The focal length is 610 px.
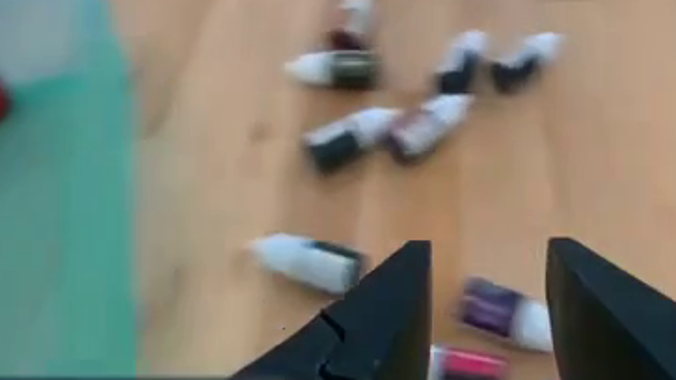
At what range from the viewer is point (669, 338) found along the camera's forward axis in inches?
2.52

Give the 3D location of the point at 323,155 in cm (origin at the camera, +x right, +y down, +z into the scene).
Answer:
(-0.6, -1.6, 28.2)

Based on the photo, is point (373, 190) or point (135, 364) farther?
point (373, 190)

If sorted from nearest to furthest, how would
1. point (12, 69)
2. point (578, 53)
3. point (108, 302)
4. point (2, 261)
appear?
point (108, 302)
point (2, 261)
point (578, 53)
point (12, 69)

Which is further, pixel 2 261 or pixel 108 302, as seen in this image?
pixel 2 261

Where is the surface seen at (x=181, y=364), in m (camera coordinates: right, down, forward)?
(-0.058, 0.066, 0.245)

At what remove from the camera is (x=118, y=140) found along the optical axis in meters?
0.331

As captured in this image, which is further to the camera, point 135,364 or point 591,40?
point 591,40

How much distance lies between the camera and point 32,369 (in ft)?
0.835

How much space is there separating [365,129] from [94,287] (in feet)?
0.442

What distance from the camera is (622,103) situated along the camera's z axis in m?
0.292

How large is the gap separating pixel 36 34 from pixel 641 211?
0.327 m

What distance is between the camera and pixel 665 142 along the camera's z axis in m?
0.271

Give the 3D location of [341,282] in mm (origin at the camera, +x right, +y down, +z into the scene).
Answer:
(2, 35, 238)

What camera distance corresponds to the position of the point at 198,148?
318 mm

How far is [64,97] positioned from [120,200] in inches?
3.68

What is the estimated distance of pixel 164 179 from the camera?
0.308m

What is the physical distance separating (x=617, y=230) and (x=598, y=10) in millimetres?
163

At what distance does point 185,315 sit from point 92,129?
13.4 centimetres

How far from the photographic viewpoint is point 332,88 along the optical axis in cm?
33.2

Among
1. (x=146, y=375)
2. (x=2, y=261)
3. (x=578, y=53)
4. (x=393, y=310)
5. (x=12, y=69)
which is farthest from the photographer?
(x=12, y=69)

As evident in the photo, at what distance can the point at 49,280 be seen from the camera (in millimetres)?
281

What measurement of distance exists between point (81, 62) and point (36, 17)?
37mm
